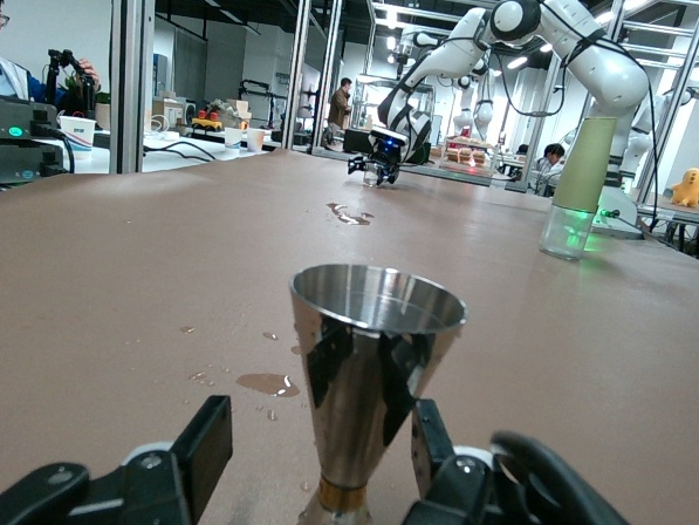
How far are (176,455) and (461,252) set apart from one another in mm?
612

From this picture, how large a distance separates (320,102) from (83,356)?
236.0 centimetres

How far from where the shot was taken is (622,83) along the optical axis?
956mm

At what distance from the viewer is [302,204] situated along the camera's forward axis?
2.807 ft

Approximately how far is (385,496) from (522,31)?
119.8 centimetres

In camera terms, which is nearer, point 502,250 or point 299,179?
point 502,250

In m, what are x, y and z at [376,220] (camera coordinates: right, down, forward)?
(0.049, -0.075, 0.823)

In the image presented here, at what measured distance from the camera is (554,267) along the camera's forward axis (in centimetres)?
69.4

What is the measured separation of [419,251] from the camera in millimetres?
655

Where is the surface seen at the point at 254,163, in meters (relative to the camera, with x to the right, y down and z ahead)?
(-0.284, -0.296, 1.356)

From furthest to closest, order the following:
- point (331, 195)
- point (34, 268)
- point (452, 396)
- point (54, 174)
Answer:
1. point (331, 195)
2. point (54, 174)
3. point (34, 268)
4. point (452, 396)

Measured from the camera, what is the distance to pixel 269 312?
0.38 meters

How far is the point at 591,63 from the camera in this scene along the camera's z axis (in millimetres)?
1007

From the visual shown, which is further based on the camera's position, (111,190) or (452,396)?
(111,190)

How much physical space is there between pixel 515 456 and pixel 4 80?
87.27 inches

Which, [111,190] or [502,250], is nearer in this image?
[111,190]

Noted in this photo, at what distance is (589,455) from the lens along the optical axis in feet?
0.86

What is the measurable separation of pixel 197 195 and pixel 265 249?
0.30m

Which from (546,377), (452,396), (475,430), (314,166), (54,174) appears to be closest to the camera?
(475,430)

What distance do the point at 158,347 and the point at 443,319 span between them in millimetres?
233

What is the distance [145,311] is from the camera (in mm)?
343

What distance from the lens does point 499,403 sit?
0.30m

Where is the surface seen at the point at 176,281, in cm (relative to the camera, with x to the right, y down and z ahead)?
(-15.6, 1.7, 40.7)
